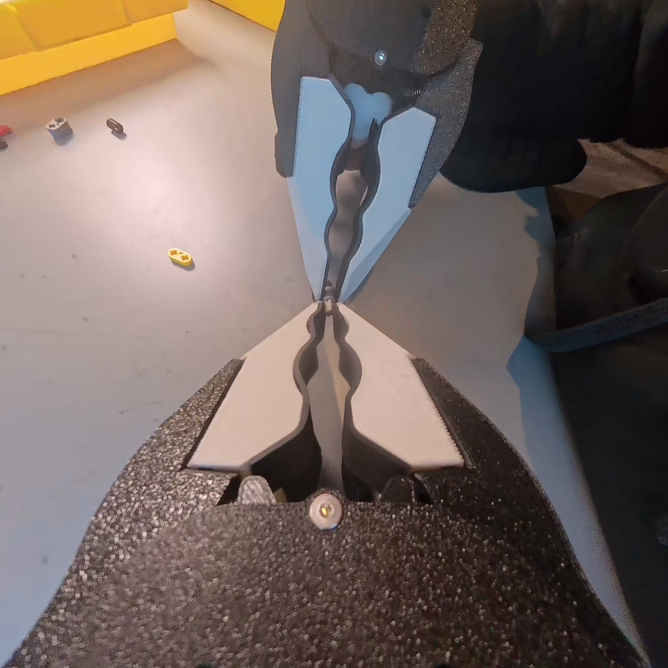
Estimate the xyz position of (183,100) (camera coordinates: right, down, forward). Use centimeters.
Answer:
(-13.3, -20.6, 24.7)

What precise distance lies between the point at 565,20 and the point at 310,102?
22.0 centimetres

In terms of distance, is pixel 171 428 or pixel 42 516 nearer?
pixel 171 428

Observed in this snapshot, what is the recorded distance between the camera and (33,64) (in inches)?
8.40

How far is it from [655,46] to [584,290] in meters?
0.181

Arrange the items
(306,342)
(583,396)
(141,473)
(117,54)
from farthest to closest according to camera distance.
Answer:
1. (117,54)
2. (583,396)
3. (306,342)
4. (141,473)

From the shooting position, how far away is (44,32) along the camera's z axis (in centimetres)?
19.9

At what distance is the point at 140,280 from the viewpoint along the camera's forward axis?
0.573ft

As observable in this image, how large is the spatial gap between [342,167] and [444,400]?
0.463 ft

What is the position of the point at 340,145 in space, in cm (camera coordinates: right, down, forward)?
(0.3, -8.9, 13.3)

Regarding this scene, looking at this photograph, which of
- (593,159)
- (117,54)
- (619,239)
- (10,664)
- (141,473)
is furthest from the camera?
(593,159)

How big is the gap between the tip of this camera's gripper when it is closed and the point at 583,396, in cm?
15.4

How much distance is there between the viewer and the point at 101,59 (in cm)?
24.6

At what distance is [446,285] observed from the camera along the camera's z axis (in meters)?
0.212

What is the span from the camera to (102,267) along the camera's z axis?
0.174m

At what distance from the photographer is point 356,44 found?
11.9cm

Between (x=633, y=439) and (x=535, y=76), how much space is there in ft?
0.859

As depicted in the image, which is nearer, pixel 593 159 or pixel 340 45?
pixel 340 45

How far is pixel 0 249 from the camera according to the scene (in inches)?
6.60

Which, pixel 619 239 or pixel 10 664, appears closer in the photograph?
pixel 10 664

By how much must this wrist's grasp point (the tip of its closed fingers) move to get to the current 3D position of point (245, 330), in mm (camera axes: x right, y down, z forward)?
(-55, 12, 20)

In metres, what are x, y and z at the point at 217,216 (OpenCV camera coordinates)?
(-0.084, -0.086, 0.204)

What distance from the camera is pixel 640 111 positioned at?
22.6cm

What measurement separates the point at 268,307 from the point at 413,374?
0.118 meters

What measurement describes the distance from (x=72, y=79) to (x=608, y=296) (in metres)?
0.435

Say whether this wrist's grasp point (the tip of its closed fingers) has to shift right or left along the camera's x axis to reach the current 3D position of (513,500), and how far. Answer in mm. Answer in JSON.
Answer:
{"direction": "right", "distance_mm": 37}

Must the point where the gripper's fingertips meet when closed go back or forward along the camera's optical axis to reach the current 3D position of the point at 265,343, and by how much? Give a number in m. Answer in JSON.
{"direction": "back", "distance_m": 0.049}
